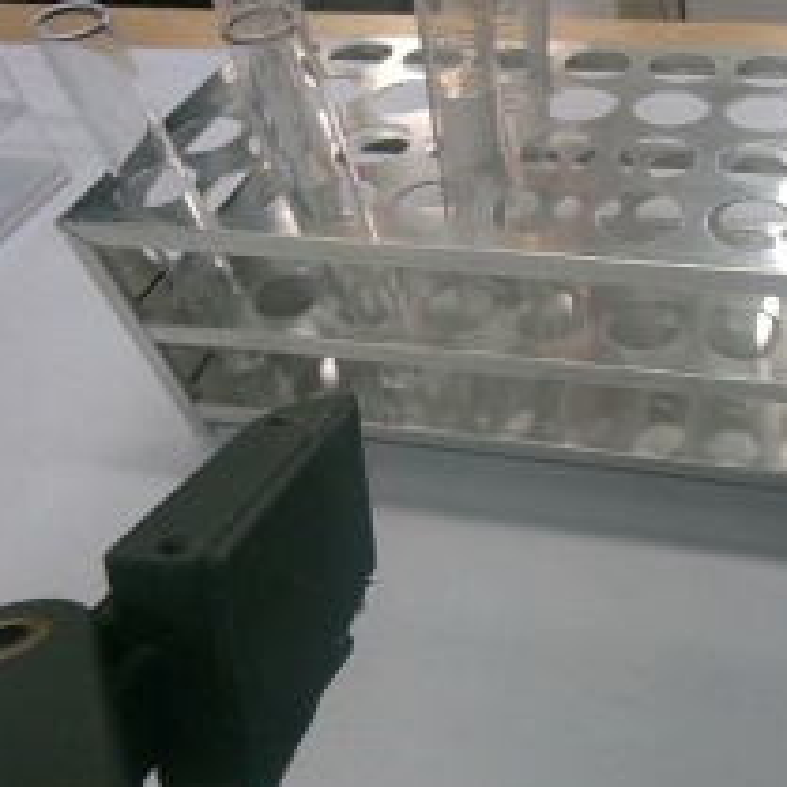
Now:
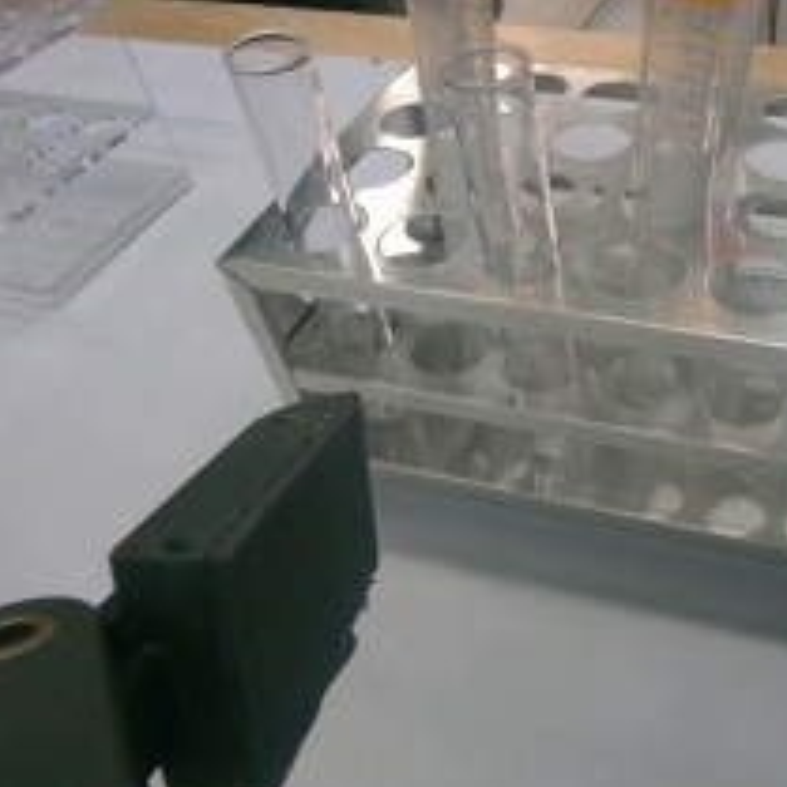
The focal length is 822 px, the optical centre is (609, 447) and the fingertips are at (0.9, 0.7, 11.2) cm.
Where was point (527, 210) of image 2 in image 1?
[325, 151]
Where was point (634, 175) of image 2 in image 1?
[437, 122]
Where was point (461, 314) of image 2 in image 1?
[291, 254]
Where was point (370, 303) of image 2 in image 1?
[214, 253]
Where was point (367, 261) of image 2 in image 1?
[198, 213]
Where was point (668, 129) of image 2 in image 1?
[456, 79]
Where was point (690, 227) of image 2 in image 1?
[487, 164]
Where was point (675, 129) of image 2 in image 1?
[462, 78]
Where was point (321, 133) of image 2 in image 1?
[142, 100]
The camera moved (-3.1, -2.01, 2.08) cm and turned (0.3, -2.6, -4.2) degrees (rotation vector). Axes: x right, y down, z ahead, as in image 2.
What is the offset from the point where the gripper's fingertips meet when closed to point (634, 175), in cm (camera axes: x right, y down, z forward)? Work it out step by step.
In image 1: (437, 122)
Lens distortion: small
Corrected for the turn = (437, 122) rotated by (-0.3, 2.6, 4.2) degrees = (500, 119)
Disparity in x = 500 - 634 = -134 px
Pixels from centre = 500 - 609 = -109 px
Depth = (focal length * move right - pixels from centre * move ahead) / disparity = (822 * (-3.1) - (-109) * 2.08) / (-134) = (-2548.2 - (-226.72)) / (-134) = -2321.48 / (-134) = 17.3 cm
Right of the camera = (x - centre x) * depth / focal length = (634 - 609) * 17.3 / 822 = 0.5 cm
Down from the camera = (y - centre y) * depth / focal length = (175 - 447) * 17.3 / 822 = -5.7 cm
Offset = (right, down, depth) - fingertips = (0.5, -5.7, 17.3) - (0.9, 0.7, 11.2) = (-0.4, -6.4, 6.1) cm
If I closed now, would that point be between the fingertips? no
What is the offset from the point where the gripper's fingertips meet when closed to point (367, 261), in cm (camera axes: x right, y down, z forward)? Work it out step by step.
In image 1: (198, 213)
Lens distortion: small
Corrected for the turn = (198, 213) rotated by (-0.3, 2.6, 4.2) degrees = (262, 195)
Disparity in x = 262 - 367 = -105 px
Pixels from centre = 262 - 609 = -347 px
Depth = (focal length * move right - pixels from centre * move ahead) / disparity = (822 * (-3.1) - (-347) * 2.08) / (-105) = (-2548.2 - (-721.76)) / (-105) = -1826.44 / (-105) = 17.4 cm
Right of the camera = (x - centre x) * depth / focal length = (367 - 609) * 17.4 / 822 = -5.1 cm
Down from the camera = (y - centre y) * depth / focal length = (261 - 447) * 17.4 / 822 = -3.9 cm
Offset = (right, down, depth) - fingertips = (-5.1, -3.9, 17.4) - (0.9, 0.7, 11.2) = (-6.0, -4.6, 6.2) cm
If I closed now, would that point be between the fingertips? no
